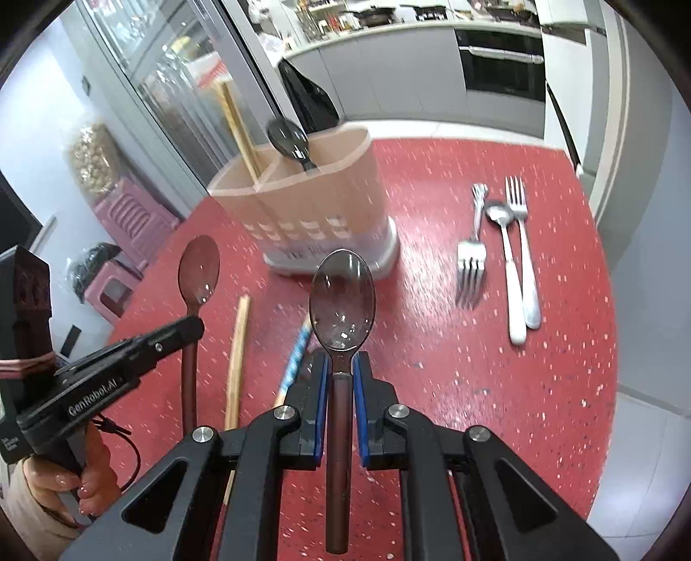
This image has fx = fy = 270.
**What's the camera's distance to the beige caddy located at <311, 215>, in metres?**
0.20m from the camera.

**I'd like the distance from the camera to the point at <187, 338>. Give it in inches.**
Roughly 6in.

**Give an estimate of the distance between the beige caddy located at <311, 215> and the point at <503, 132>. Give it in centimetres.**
Straight line: 177cm.

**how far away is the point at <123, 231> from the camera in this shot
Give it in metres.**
Around 1.05m.

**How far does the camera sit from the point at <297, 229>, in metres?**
I'd say 0.22m.

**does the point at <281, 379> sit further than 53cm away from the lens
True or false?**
false

